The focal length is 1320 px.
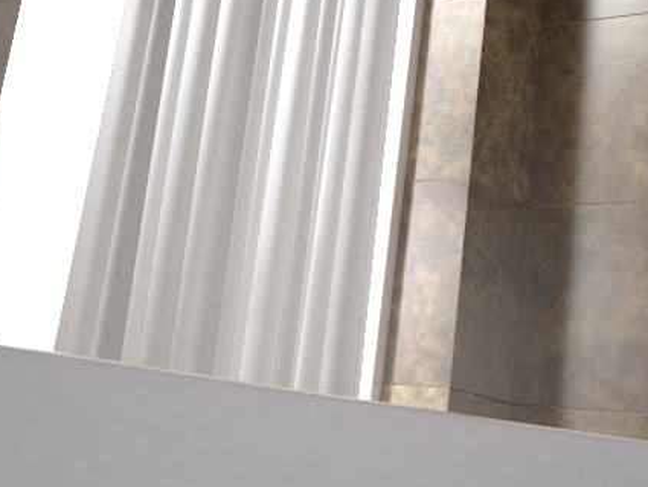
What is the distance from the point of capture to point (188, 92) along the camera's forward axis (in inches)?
67.2

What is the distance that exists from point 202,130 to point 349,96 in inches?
13.2

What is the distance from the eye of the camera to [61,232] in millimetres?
2745

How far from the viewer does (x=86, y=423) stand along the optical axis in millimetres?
443

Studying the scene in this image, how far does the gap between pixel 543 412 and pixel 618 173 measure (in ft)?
1.44

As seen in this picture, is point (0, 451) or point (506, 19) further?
point (506, 19)

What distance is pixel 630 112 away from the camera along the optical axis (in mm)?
2385

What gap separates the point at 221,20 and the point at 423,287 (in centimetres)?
75

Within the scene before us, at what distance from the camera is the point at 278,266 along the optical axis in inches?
72.6

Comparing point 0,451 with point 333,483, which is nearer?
point 0,451

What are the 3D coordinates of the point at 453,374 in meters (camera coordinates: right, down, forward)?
(0.22, 0.21, 2.28)

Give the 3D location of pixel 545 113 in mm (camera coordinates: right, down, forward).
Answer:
(421, -247, 2498)

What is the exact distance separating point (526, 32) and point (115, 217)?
1158mm

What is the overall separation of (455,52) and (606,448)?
1.95 metres

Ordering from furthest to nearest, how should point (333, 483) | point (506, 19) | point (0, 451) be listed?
point (506, 19) → point (333, 483) → point (0, 451)

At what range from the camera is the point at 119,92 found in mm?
1616

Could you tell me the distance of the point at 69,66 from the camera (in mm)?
2838

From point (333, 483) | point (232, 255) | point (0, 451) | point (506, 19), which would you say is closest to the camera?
point (0, 451)

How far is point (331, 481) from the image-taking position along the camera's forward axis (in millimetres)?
465

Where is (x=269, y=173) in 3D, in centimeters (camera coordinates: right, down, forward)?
(-8, -10, 188)

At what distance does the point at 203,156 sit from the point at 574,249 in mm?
912

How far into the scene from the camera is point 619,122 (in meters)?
2.40
